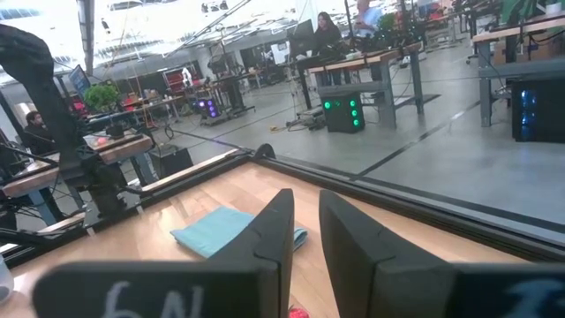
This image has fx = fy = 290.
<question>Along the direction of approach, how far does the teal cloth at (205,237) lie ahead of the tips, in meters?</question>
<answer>0.298</answer>
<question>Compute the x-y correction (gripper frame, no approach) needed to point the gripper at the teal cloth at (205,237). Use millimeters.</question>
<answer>136 left, then 232 down</answer>
